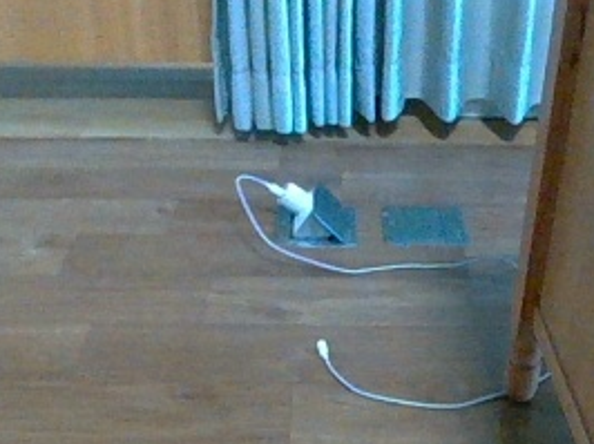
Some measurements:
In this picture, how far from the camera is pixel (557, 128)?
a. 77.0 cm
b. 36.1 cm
a
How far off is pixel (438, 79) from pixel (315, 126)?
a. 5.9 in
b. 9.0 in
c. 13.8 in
b
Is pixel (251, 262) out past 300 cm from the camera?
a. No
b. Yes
a
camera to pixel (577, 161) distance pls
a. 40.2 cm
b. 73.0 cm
b
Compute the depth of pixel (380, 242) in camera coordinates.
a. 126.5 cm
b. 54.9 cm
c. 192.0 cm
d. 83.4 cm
a
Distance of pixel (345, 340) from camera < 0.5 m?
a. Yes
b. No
b
